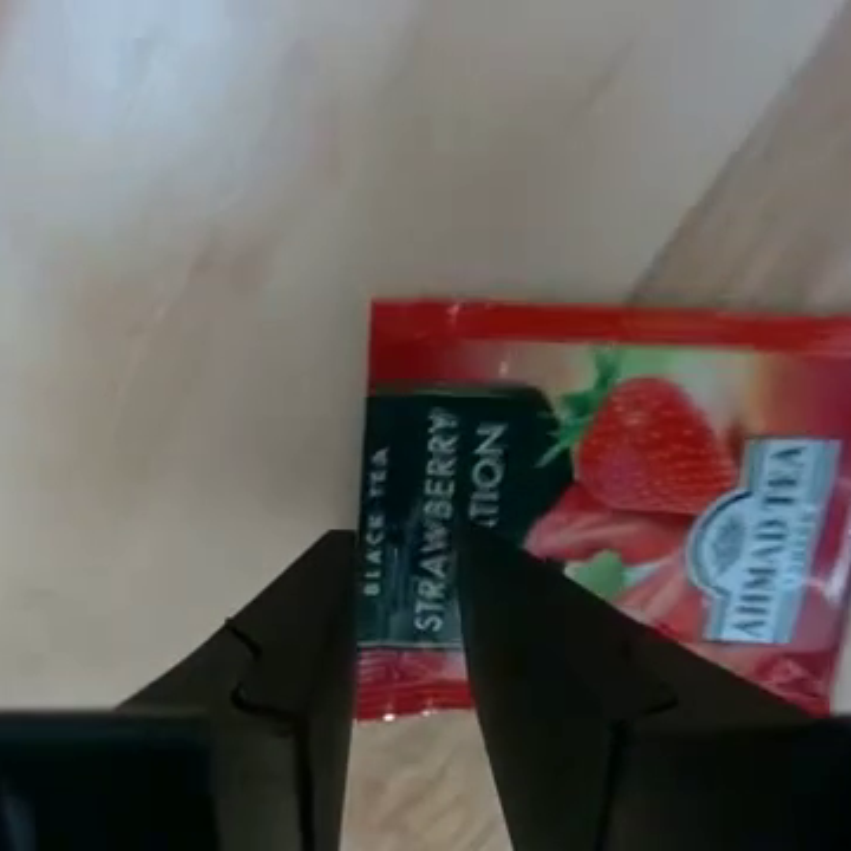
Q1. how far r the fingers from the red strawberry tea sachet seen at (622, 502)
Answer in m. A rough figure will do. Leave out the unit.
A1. 0.03

